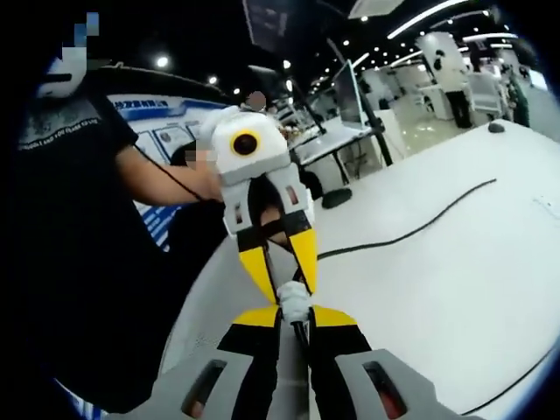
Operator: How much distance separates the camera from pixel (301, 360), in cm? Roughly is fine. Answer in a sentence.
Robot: Along the camera's viewing axis, pixel (301, 360) is 22 centimetres out.
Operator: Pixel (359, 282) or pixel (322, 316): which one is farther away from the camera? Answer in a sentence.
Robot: Of pixel (359, 282) and pixel (322, 316), the more distant from the viewpoint is pixel (359, 282).
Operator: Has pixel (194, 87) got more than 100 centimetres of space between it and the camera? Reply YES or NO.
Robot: YES
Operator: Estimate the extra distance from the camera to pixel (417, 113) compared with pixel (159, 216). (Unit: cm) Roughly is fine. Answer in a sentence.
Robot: The difference in camera distance, pixel (417, 113) minus pixel (159, 216), is 200 centimetres.
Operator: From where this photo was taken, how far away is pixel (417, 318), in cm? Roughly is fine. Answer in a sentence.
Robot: From the look of it, pixel (417, 318) is 18 centimetres from the camera.
